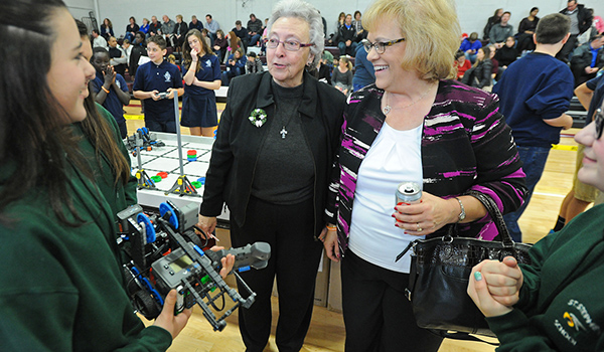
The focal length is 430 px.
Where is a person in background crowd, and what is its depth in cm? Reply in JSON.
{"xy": [537, 104], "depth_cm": 187.8}
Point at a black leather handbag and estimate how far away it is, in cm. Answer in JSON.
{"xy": [453, 278], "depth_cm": 92.8}
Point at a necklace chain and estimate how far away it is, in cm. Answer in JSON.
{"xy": [407, 106], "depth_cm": 106.7}
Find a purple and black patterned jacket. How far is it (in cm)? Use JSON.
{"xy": [444, 154], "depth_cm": 100.3}
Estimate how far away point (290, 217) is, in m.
1.279
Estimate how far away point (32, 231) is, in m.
0.593
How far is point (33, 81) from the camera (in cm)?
60.0
